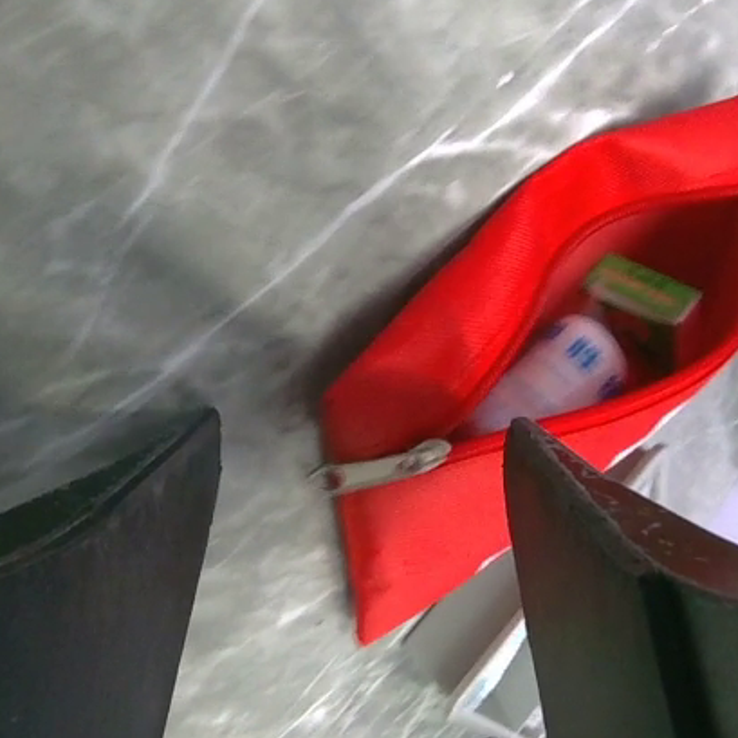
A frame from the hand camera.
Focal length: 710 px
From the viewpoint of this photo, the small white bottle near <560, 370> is 22 cm away.
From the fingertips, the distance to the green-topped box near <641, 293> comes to 13 cm.
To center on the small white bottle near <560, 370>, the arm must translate right.
